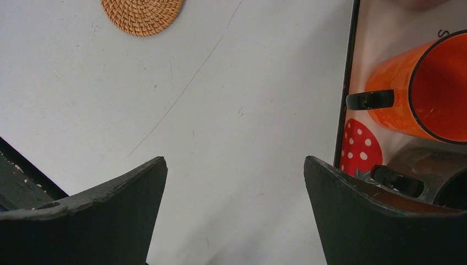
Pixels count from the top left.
[request] How far off are the gripper fingertips from the orange handled mug at pixel (422, 77), in cm? Tell me briefly.
[reply] I estimate 24.1 centimeters.
[request] What is the fingertip distance to the tan coaster at pixel (141, 16), in cm? Tell me briefly.
[reply] My estimate: 22.4 centimeters.
